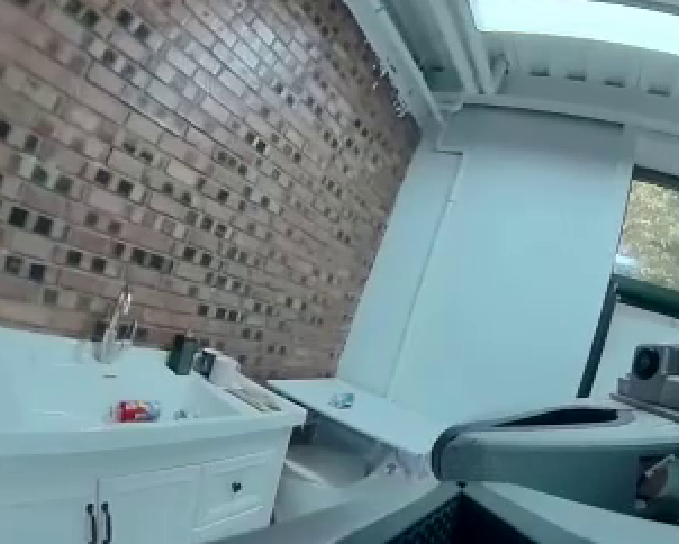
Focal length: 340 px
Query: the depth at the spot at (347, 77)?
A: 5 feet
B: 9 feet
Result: A: 5 feet
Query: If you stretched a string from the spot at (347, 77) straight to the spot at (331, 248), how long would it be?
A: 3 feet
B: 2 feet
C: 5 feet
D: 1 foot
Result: A: 3 feet
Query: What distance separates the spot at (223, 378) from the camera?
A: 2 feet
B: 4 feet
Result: B: 4 feet
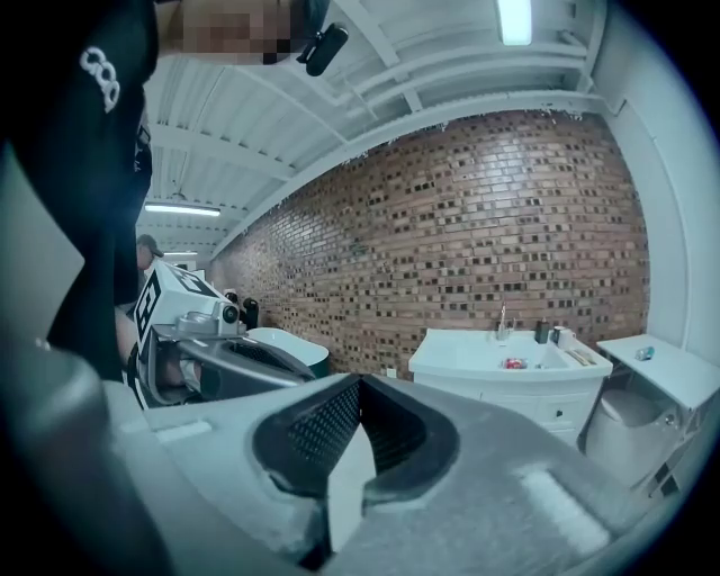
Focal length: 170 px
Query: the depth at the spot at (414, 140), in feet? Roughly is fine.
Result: 4 feet
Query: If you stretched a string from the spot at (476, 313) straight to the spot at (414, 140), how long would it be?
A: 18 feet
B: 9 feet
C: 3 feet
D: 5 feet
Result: D: 5 feet
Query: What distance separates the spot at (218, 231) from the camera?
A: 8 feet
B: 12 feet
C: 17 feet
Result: B: 12 feet
